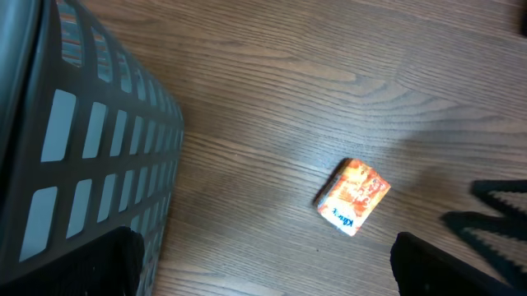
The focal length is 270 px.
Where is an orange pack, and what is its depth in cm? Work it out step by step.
Location: (357, 188)
Edge pixels: (331, 222), (371, 169)
Size in pixels = √((371 - 331)² + (222 - 169)²) = 66 px
Physical size ≈ 7.7 cm
Depth = focal length · physical size / size in pixels = 270 · 7.7 / 66 = 31.5 cm
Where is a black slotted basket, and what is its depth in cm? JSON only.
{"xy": [92, 130], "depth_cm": 12.0}
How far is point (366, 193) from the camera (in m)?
0.302
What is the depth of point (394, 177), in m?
0.328
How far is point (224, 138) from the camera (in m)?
0.334
